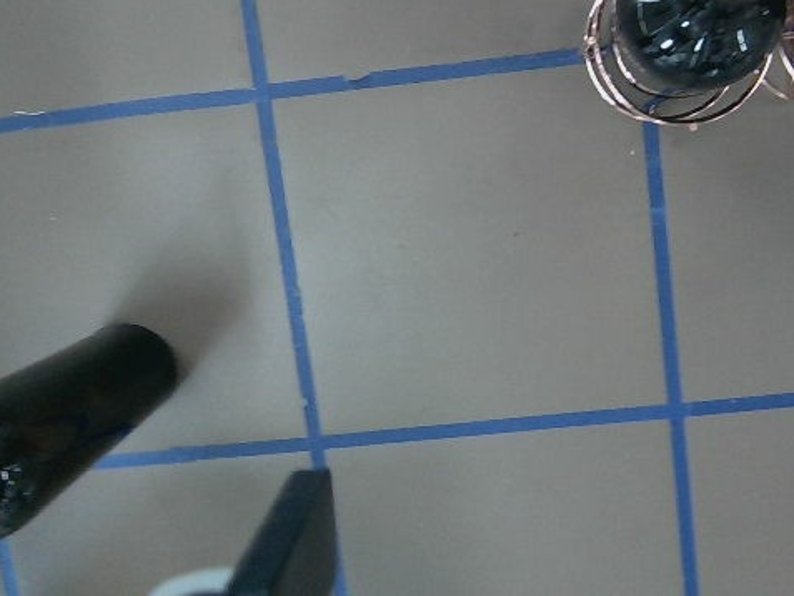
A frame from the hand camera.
How much further along its pointing direction must the tool tip go to reach the level of the bottle at pixel (x=45, y=420)? -> 22.5 centimeters
Side offset from my fingertips to the bottle at pixel (x=45, y=420)? -> Left 24.7 centimeters
